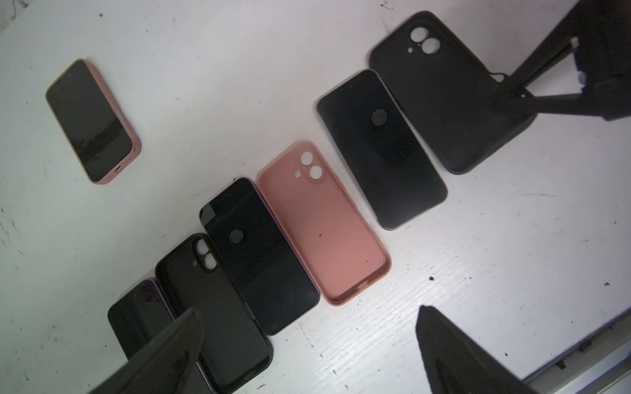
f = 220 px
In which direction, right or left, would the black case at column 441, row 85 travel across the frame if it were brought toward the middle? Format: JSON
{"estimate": "left"}
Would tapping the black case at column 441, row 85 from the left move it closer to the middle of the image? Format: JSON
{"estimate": "no"}
